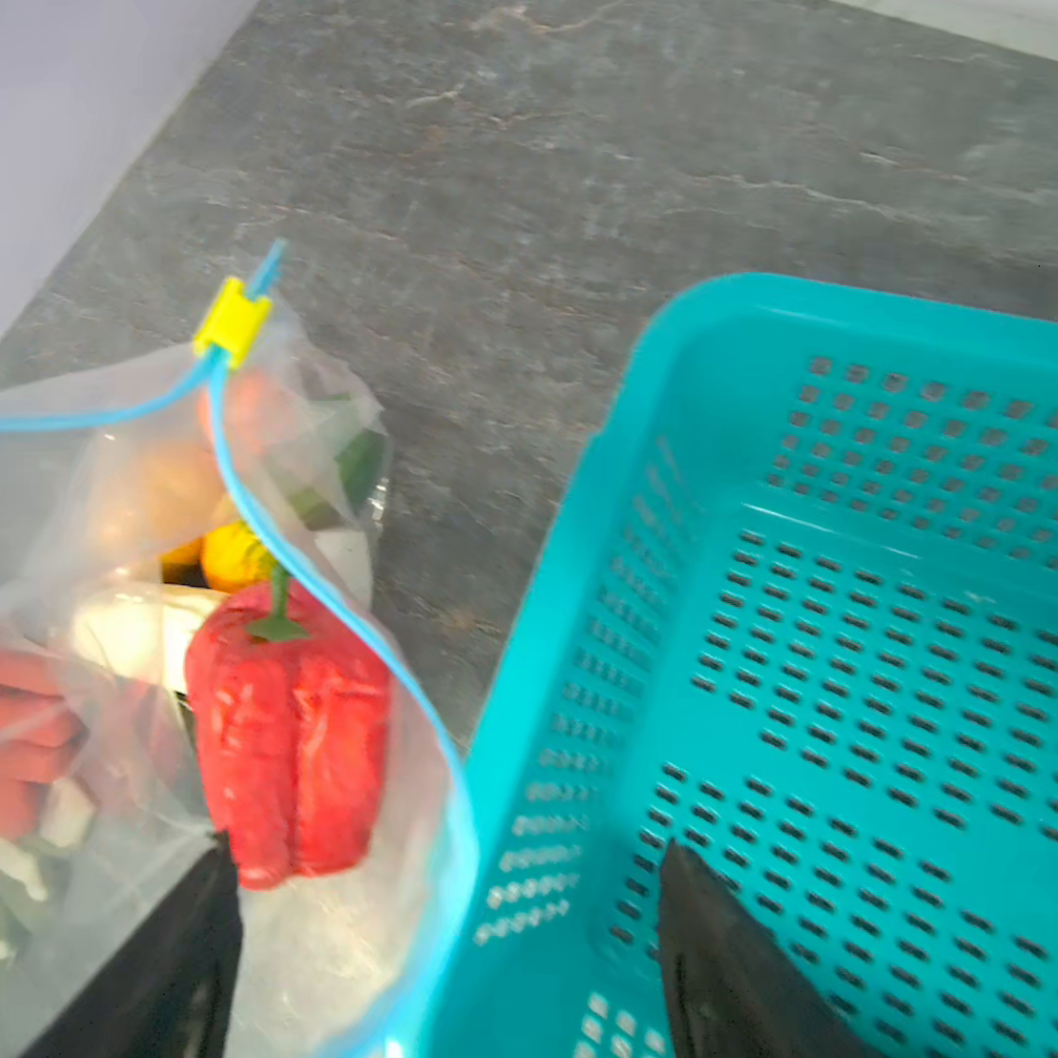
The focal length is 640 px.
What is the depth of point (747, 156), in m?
0.332
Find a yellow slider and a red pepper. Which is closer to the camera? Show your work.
Yellow slider: at (232, 316), depth ≈ 11.5 cm
Red pepper: at (294, 740), depth ≈ 18.5 cm
Depths: 11.5 < 18.5
Answer: yellow slider
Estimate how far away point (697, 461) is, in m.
0.251
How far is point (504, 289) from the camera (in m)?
0.358
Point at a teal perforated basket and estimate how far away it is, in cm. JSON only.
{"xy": [909, 313], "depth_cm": 18.7}
